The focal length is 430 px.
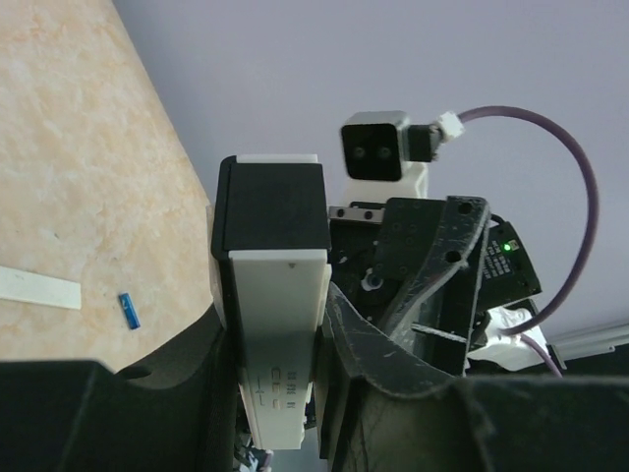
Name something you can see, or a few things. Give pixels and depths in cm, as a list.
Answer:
- long white plastic remote control (270,295): 8.8 cm

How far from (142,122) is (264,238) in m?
0.656

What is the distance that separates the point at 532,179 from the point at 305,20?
0.480 metres

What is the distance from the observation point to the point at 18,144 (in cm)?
40.6

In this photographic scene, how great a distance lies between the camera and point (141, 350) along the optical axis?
0.481 m

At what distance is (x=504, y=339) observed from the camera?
1.464 ft

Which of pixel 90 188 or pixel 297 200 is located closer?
pixel 297 200

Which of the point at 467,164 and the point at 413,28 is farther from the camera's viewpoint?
the point at 467,164

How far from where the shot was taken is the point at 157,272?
1.836ft

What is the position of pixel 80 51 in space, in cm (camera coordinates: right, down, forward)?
(-32.1, -25.2, 55.4)

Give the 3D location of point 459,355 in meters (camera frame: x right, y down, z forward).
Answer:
(0.073, 0.061, 0.222)

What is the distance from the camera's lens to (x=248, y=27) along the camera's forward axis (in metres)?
0.733

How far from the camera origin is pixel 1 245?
35.4cm

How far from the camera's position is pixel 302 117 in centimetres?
77.5

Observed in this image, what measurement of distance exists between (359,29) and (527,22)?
0.261m

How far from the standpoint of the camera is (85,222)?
46.1 cm

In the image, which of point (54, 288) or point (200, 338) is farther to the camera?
point (54, 288)
